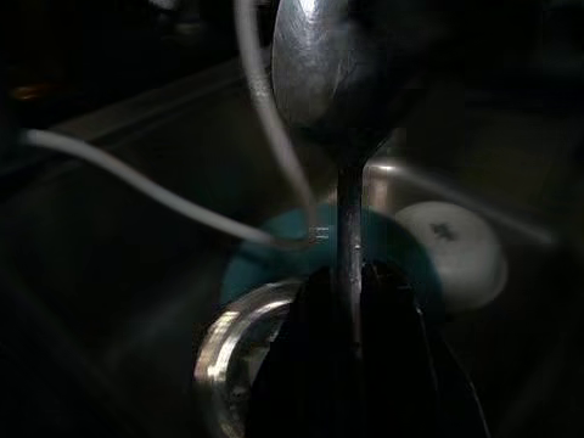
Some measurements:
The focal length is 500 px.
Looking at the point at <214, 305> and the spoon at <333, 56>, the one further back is the point at <214, 305>.
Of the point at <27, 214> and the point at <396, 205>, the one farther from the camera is the point at <396, 205>.
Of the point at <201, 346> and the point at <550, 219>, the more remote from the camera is the point at <550, 219>.
